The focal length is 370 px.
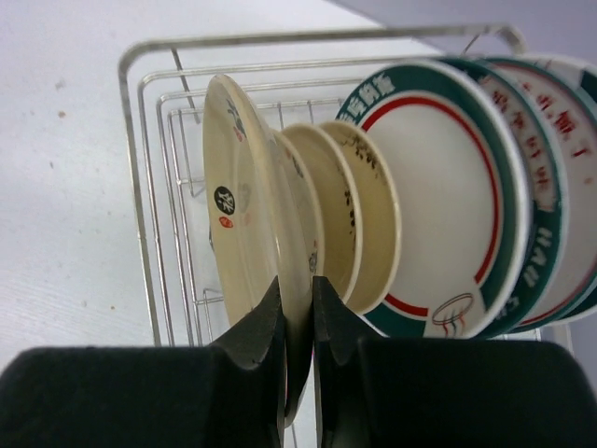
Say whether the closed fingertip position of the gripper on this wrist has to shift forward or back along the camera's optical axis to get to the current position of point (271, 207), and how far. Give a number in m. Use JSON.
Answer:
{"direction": "back", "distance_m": 0.034}

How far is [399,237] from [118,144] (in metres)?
0.268

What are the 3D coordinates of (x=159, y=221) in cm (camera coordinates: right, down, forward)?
(-13.4, -0.4, 34.0)

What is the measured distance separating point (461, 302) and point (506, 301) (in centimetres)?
2.8

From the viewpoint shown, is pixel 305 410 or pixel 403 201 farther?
pixel 305 410

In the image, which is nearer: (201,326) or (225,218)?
(225,218)

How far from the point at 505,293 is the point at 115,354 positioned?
210 millimetres

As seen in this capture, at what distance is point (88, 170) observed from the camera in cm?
33.0

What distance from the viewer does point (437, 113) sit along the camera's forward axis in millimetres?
230

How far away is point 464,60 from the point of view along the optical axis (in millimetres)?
219

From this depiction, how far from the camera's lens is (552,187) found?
0.189 metres

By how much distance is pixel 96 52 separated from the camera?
335mm

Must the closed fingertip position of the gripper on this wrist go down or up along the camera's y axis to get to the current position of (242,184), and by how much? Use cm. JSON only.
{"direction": "up", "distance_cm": 4.6}

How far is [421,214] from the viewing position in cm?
25.9

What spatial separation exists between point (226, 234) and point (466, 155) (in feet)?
0.502

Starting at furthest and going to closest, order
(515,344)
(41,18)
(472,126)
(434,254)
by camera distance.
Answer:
(41,18) > (434,254) > (472,126) > (515,344)

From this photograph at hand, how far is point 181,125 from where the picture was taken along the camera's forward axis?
345 millimetres

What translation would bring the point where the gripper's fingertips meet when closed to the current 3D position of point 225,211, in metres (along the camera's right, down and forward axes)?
(-0.045, -0.032, 0.073)

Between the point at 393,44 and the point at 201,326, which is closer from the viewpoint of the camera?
the point at 201,326

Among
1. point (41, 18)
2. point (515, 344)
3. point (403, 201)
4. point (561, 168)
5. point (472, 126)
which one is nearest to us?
point (515, 344)

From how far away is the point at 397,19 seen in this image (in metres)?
0.373

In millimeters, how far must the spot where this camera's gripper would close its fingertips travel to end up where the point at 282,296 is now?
35

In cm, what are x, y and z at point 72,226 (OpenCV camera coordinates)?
(-20.7, 0.0, 32.7)

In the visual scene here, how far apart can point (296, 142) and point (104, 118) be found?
0.193 m

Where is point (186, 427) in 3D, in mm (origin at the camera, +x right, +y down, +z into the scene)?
(-11, 18, 33)

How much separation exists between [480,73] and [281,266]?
0.180 m

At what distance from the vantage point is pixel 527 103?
0.195 m
